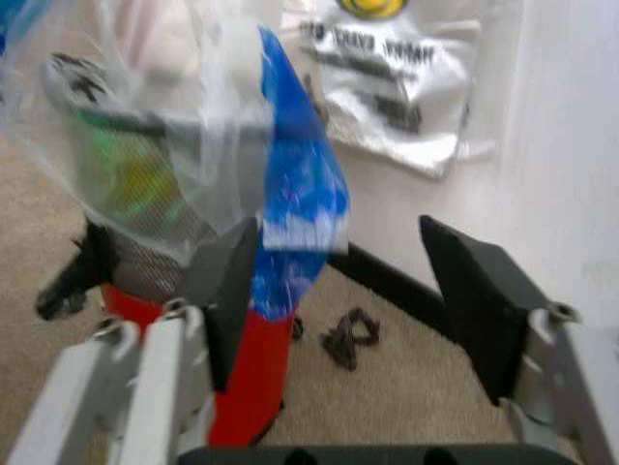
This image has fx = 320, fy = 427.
viewer distance to the point at column 313, row 203: 20 centimeters.
the point at column 242, row 437 observed depth: 34 centimeters.
range to the point at column 247, row 384: 32 centimeters.
farther target (the point at column 112, row 183, the point at column 470, row 209): The point at column 470, row 209.
the point at column 414, row 208 depth from viewpoint: 49 centimeters.
distance from camera to the point at column 393, row 256: 53 centimeters.
